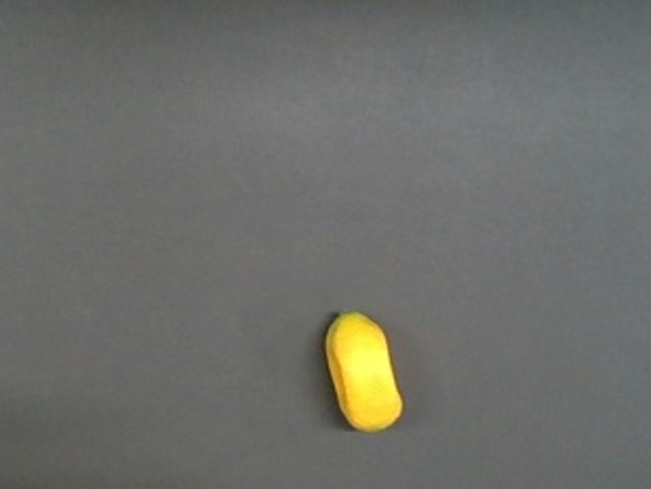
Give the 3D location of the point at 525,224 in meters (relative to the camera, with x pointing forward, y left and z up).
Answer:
(0.619, -0.145, 0.013)

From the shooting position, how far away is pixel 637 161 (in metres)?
0.629

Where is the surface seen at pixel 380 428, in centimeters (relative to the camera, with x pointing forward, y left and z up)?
(61.3, -4.1, -14.0)

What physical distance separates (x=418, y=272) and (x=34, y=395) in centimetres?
29.6

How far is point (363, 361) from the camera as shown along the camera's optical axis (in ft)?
1.821

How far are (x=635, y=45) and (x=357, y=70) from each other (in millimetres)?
201

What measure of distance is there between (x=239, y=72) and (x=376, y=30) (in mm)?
100

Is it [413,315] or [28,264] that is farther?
[413,315]

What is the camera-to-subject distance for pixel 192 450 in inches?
23.32

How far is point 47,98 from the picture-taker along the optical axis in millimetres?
556

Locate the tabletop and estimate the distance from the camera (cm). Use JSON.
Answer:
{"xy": [175, 127], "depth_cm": 57.2}

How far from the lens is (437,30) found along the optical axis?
23.50 inches

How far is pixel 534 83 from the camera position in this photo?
2.006ft

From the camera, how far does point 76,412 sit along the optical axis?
1.890 feet

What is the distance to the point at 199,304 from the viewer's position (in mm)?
584

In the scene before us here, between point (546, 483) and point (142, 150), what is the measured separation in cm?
39.8

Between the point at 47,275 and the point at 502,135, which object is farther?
the point at 502,135
